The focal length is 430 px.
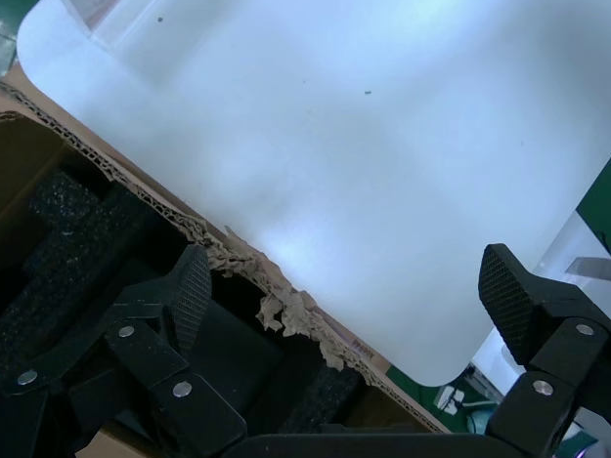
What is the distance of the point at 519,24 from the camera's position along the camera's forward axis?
1.550 ft

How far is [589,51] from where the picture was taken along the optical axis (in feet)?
1.62

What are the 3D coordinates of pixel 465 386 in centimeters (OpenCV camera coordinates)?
(36.3, 35.6, 94.9)

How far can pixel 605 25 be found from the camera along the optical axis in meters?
0.49

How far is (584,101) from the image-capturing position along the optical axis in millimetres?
505

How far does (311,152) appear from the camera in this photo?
0.45 m

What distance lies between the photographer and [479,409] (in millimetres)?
950

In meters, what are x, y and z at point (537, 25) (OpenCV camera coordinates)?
(0.262, -0.230, 0.477)

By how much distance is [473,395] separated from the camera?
3.118ft

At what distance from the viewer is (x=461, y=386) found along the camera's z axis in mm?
947

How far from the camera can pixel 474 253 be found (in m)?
0.52

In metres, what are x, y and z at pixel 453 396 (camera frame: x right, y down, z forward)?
(0.330, 0.376, 0.937)
